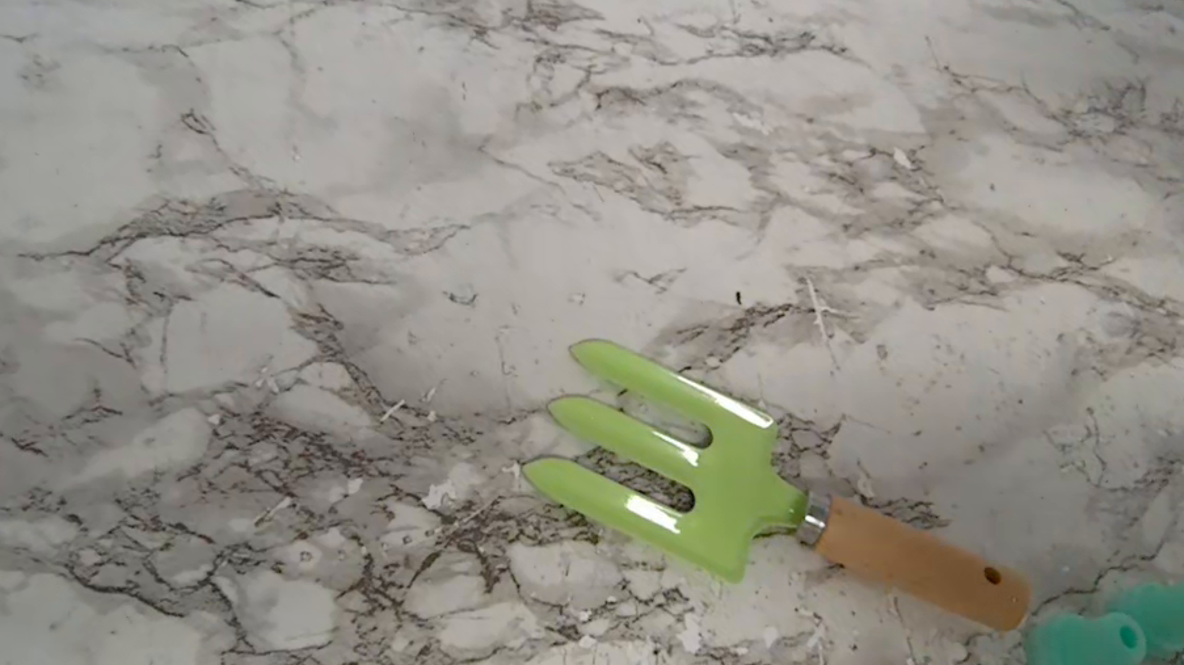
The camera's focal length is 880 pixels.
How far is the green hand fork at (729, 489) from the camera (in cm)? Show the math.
Real span ≈ 18.9 cm
Edge pixels: (549, 407), (1020, 621)
Apparent span = √((1020 − 549)² + (621 − 407)²) = 517 px
Depth = focal length × real span ÷ apparent span = 880 × 18.9 ÷ 517 = 32.2 cm
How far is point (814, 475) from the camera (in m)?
0.358
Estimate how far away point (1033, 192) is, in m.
0.469
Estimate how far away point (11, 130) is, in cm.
33.7
